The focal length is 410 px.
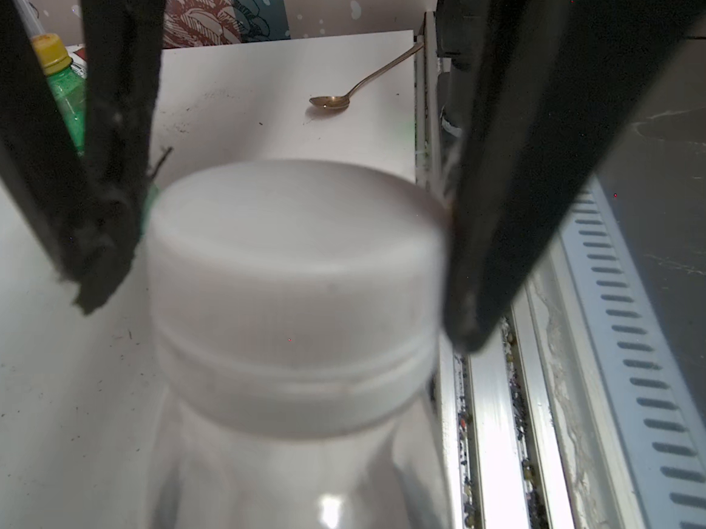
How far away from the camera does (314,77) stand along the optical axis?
0.524m

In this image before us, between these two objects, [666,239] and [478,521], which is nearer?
[478,521]

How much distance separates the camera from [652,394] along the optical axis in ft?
0.844

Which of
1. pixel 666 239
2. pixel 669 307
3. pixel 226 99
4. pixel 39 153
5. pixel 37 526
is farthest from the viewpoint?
pixel 226 99

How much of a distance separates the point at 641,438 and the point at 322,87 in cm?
43.7

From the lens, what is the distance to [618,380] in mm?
263

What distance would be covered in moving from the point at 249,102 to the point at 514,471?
448 millimetres

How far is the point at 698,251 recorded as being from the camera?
31.8cm

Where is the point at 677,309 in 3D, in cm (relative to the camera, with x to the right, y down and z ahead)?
(19.8, 2.5, 29.0)

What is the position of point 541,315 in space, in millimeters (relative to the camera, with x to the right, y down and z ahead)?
(120, 30, 291)

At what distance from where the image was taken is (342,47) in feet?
1.898

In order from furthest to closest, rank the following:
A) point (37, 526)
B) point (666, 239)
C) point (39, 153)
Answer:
point (666, 239), point (37, 526), point (39, 153)

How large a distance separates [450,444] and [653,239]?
21.0cm

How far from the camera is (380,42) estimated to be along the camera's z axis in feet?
1.904

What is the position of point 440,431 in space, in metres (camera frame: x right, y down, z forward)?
(0.047, 0.089, 0.250)

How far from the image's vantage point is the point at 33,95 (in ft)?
0.160

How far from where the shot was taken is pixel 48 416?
25.0 centimetres

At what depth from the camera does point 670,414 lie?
0.821ft

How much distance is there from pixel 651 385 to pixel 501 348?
0.076m

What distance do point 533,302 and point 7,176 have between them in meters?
0.300

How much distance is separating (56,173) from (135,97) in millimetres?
24

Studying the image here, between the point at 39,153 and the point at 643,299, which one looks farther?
the point at 643,299

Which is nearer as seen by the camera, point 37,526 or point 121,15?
point 121,15
